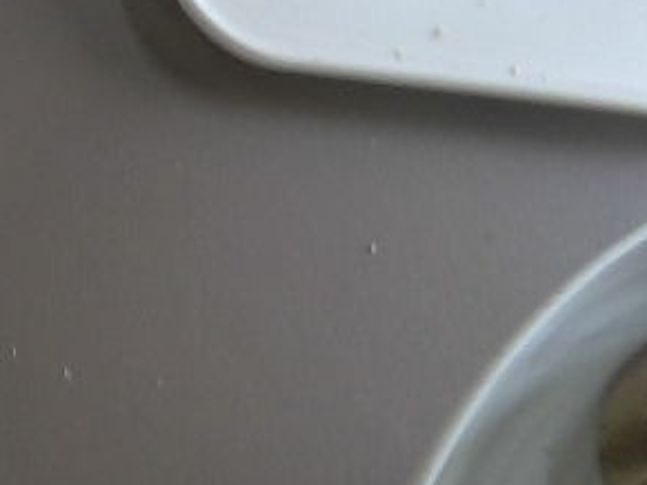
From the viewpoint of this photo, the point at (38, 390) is 24.1 cm away.
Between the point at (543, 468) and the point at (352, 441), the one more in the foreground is the point at (543, 468).
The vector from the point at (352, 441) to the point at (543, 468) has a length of 9.5 cm.
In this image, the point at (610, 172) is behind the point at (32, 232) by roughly 6.4 cm.
